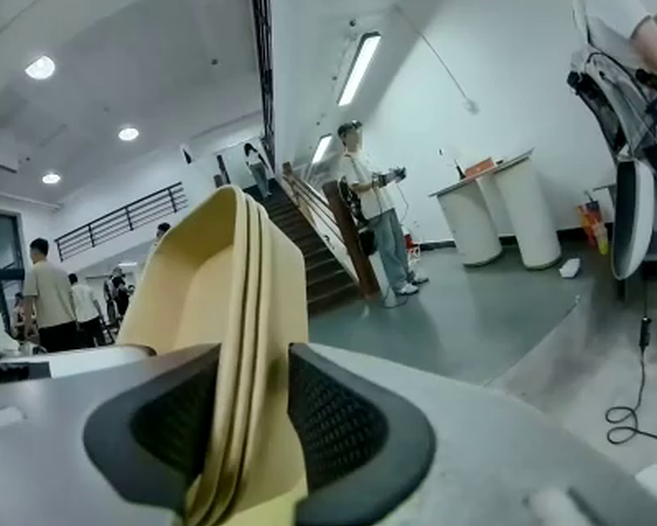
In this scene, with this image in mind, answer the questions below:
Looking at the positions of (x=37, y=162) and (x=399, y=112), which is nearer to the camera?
(x=399, y=112)

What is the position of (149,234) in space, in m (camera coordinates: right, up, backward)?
(-4.627, 0.612, -5.335)

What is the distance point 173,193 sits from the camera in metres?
5.628

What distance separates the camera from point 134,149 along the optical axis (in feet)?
17.355

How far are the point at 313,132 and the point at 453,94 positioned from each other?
262.4cm

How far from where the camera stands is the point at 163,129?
5312 mm

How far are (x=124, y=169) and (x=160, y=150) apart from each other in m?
1.277

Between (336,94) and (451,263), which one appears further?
(336,94)

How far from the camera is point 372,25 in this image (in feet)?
6.276

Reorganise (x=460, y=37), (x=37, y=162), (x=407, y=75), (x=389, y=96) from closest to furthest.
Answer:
(x=460, y=37) < (x=407, y=75) < (x=389, y=96) < (x=37, y=162)

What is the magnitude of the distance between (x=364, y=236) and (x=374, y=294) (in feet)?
1.964

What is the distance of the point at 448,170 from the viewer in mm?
2492

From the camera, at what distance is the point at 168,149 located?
577.4cm

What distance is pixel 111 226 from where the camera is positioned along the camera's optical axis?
5081 mm

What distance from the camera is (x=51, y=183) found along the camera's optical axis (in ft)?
14.205

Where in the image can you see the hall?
(638, 117)

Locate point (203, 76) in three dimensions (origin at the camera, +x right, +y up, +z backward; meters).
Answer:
(-2.788, 4.405, -4.328)

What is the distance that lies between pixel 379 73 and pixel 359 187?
1.784m
